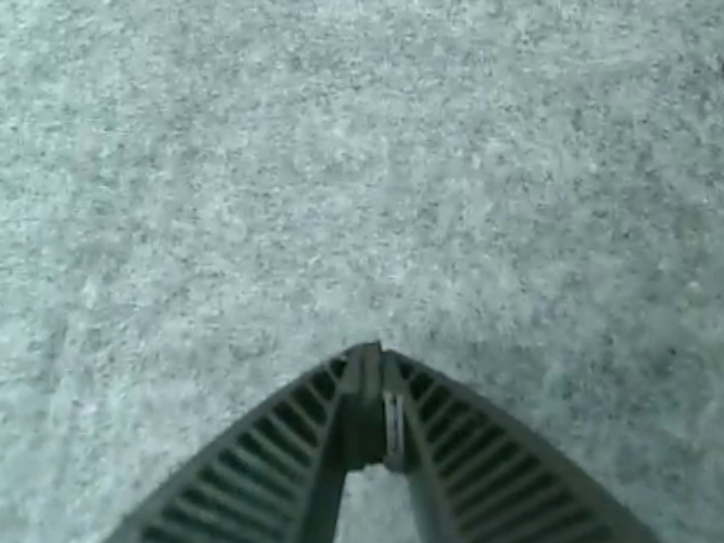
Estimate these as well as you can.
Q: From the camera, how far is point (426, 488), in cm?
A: 9.7 centimetres
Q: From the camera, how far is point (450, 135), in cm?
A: 19.4 centimetres
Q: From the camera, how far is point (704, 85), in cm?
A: 19.5 centimetres
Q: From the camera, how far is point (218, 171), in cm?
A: 19.5 centimetres
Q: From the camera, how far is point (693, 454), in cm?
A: 16.2 centimetres
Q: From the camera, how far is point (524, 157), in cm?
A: 19.1 centimetres
